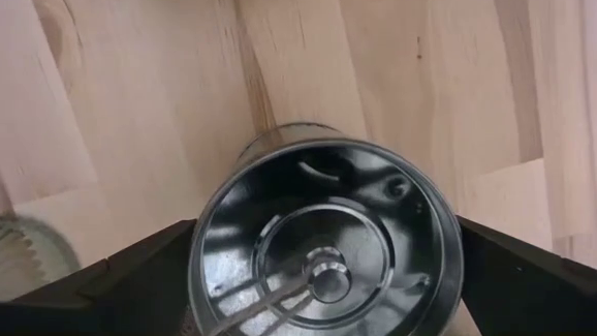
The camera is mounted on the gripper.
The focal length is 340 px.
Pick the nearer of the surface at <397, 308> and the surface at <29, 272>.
surface at <397, 308>
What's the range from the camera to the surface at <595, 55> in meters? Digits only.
0.177
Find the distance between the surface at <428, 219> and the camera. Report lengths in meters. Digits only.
0.095
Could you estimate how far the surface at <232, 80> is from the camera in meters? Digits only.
0.165
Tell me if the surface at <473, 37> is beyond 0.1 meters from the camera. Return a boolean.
true
